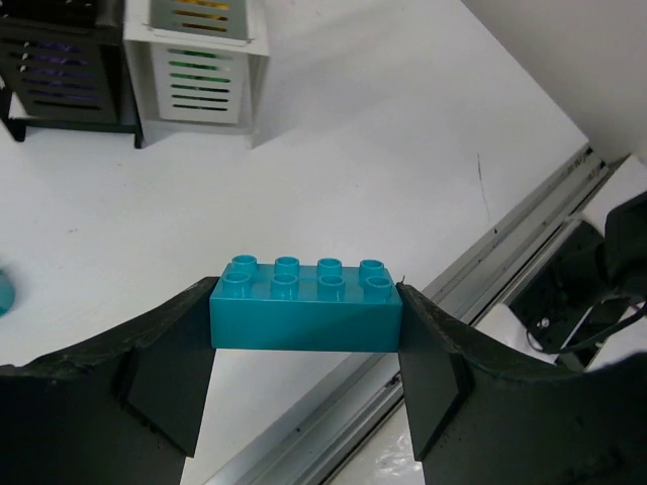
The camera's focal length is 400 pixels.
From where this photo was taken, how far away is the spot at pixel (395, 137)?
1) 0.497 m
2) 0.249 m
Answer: 1
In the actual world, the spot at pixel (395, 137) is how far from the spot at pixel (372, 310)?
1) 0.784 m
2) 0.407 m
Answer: 2
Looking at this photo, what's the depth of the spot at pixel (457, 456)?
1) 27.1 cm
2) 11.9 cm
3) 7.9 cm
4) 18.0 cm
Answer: 3
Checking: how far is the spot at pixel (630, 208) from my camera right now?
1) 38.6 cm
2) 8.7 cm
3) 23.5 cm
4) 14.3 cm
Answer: 1
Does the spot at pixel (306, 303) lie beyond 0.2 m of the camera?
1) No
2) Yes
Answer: 1
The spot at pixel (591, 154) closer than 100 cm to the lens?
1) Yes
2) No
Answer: 1
